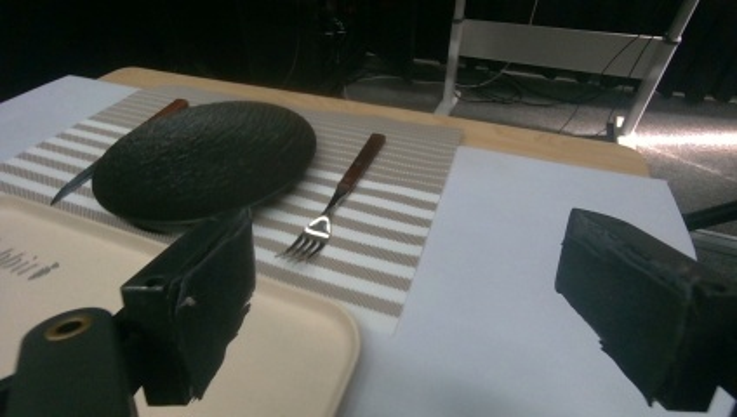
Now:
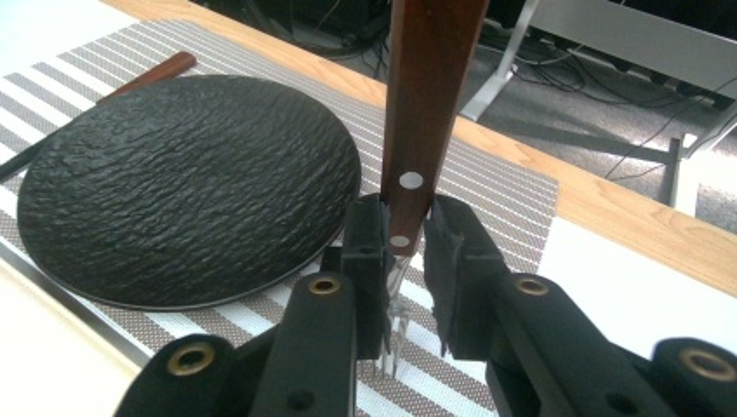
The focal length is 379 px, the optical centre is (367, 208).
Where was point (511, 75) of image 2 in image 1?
[457, 100]
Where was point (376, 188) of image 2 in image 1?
[330, 151]
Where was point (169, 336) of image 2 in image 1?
hidden
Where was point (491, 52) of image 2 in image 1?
[435, 85]
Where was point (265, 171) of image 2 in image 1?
[250, 151]
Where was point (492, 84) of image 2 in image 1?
[441, 109]
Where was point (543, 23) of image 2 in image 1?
[470, 52]
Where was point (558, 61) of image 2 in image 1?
[494, 81]
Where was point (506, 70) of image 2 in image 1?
[451, 96]
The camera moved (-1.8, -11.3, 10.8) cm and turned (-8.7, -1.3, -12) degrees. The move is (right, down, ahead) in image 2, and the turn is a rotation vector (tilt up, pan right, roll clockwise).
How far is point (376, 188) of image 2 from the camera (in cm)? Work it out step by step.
Same point in image 1: (330, 151)
Lens distortion: small
Without the rotation = (330, 151) rotated by (8.7, 1.3, 12) degrees = (357, 85)
Disparity in y = 85 - 188 = -103 px
Pixels from centre = 85 - 208 = -123 px
Depth = (focal length * move down - pixels from centre * move ahead) / disparity = (379 * (-11.3) - (-123) * 10.8) / (-103) = (-4282.7 - (-1328.4)) / (-103) = -2954.3 / (-103) = 28.7 cm
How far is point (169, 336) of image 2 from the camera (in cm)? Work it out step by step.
Same point in image 1: hidden, so can't triangulate
Depth: about 20.1 cm
